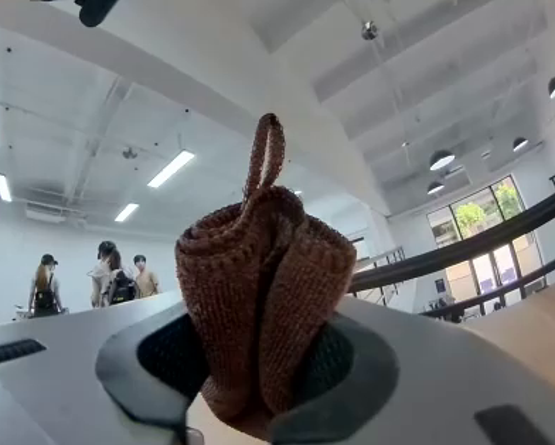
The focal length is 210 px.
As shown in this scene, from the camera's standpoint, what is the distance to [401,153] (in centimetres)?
498.5

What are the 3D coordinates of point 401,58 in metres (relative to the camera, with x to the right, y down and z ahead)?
(2.073, -2.452, 2.601)

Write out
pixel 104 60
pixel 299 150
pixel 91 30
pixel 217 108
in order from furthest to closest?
1. pixel 299 150
2. pixel 217 108
3. pixel 104 60
4. pixel 91 30

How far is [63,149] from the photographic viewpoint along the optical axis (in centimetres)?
254.1

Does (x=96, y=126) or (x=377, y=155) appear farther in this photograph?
(x=377, y=155)

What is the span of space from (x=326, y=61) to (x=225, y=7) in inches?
65.23

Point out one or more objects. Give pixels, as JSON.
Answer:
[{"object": "bunched brown cloth", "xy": [264, 288]}]

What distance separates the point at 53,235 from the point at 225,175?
4.810 m

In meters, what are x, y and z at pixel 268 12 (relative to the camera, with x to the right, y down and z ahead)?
(-0.025, -2.258, 1.660)

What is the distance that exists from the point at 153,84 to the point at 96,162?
3627 mm

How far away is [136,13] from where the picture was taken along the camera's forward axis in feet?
2.258

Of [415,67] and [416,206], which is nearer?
[415,67]

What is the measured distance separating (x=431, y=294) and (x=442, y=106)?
5.131m

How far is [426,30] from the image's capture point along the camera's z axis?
2098 mm

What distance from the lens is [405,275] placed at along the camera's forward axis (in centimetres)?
86.7

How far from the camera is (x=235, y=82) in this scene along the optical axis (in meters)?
1.323

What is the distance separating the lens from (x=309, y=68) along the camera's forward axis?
2.646m

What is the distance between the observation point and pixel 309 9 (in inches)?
67.29
